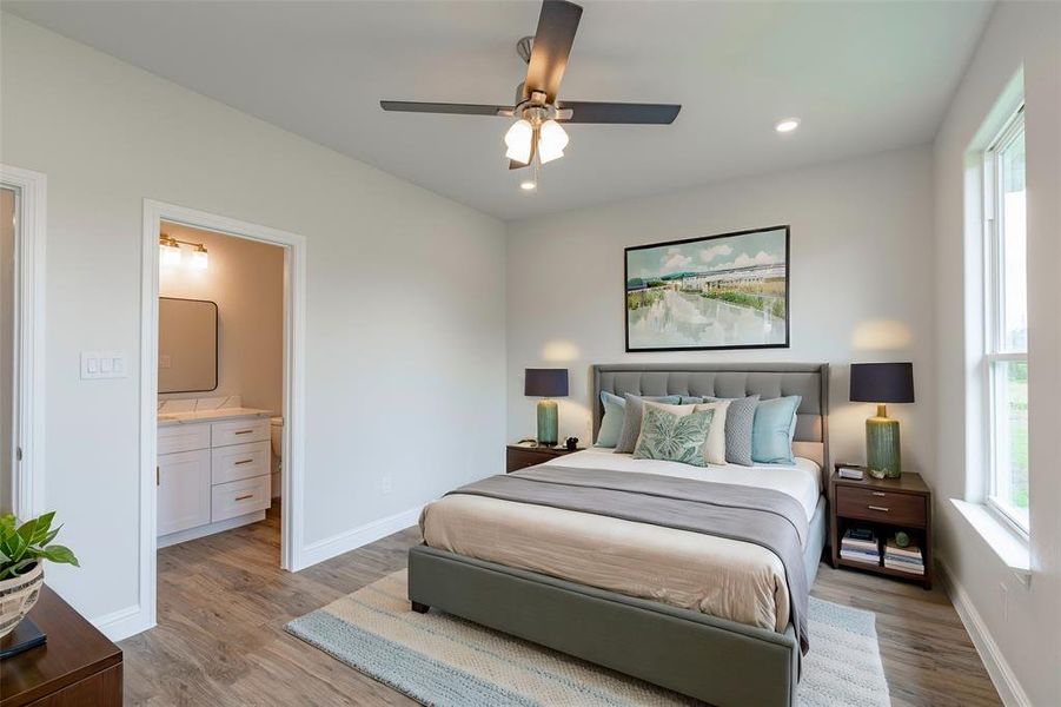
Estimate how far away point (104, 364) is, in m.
2.404
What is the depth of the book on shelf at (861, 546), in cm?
314.1
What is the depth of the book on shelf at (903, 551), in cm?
301.0
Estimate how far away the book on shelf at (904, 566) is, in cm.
297.0
